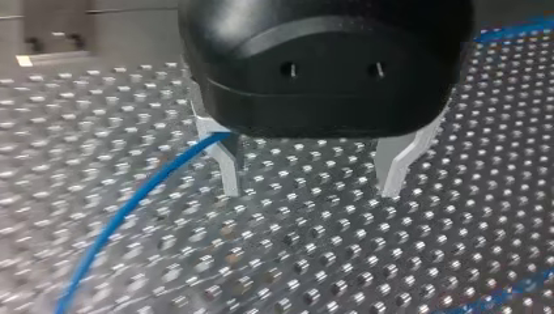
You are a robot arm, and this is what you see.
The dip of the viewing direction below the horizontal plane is 56 degrees.
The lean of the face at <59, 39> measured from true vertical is 89 degrees.
